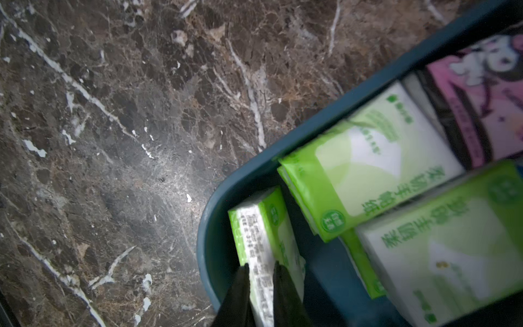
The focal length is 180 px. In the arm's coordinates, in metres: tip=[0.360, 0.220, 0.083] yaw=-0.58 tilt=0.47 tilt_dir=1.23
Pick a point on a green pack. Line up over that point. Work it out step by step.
Green pack: pixel (263, 235)
Where the gripper would land: (261, 263)
Error right in the image ≈ 0.001 m
Error up in the image ≈ 0.015 m
Image right, in the arm's axes = (cos(yaw), sin(yaw)) = (cos(-0.58), sin(-0.58)) = (0.836, -0.548)
Image up, in the arm's axes = (-sin(yaw), cos(yaw)) = (0.548, 0.836)
Move = error right × image right + error up × image up = 0.001 × (0.836, -0.548) + 0.015 × (0.548, 0.836) = (0.009, 0.012) m
Goal = tip + move = (0.360, 0.220) + (0.009, 0.012) = (0.369, 0.232) m
Length of the move = √(0.009² + 0.012²) = 0.015 m
Lined up before the move (within 0.02 m)? 0.015 < 0.02, so yes
